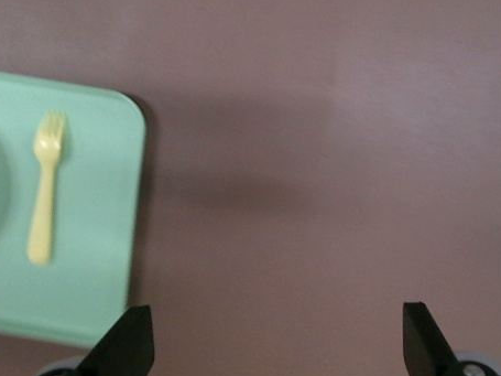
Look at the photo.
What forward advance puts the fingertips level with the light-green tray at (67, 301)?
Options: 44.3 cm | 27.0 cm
27.0 cm
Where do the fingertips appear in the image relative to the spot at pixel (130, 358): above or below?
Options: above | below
above
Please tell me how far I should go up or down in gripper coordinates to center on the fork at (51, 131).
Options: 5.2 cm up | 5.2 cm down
5.2 cm up
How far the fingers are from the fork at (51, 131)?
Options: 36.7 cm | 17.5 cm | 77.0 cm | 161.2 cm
36.7 cm
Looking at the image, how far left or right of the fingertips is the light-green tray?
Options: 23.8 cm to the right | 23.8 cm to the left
23.8 cm to the left
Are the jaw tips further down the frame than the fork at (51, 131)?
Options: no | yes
yes
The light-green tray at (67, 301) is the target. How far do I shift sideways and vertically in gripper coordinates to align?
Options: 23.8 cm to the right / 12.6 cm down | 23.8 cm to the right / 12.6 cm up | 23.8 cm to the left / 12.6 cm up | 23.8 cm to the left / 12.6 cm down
23.8 cm to the left / 12.6 cm down
